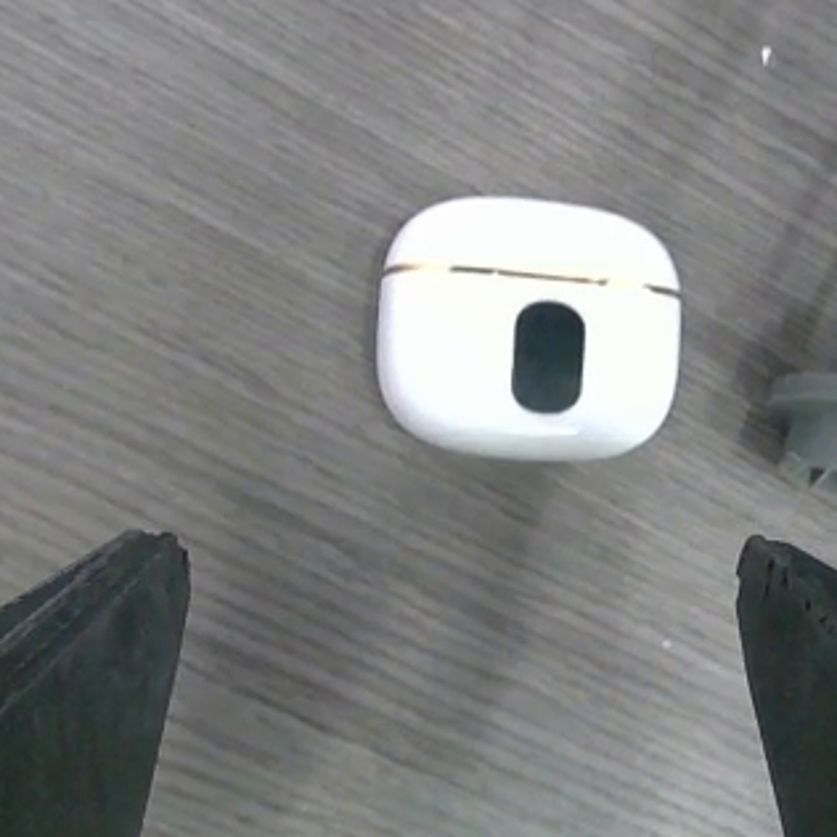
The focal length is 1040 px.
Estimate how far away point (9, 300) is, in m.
0.175
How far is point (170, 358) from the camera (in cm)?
18.0
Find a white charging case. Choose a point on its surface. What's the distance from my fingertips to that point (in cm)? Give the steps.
Where the fingertips would meet: at (461, 570), depth ~ 14.9 cm
White charging case: at (531, 316), depth ~ 17.1 cm
Forward = object depth - fingertip depth = 17.1 - 14.9 = 2.2 cm
Right of the fingertips ~ 1.1 cm
Down from the fingertips ~ -3.9 cm
Total distance = sqrt(forward**2 + right**2 + down**2) = sqrt(2.2**2 + 1.1**2 + (-3.9)**2) = 4.6 cm
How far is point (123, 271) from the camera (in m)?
0.179
